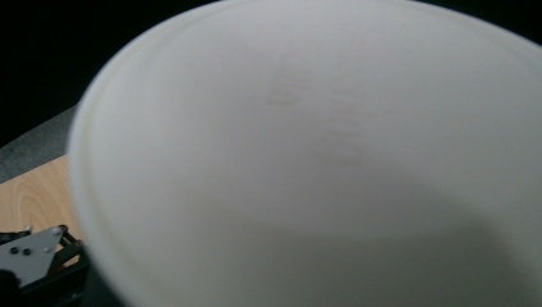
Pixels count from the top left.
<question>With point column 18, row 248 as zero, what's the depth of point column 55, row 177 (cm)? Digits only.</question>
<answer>13.3</answer>
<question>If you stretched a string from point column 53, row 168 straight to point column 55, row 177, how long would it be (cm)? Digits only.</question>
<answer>1.8</answer>
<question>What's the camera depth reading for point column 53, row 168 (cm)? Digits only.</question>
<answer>40.5</answer>
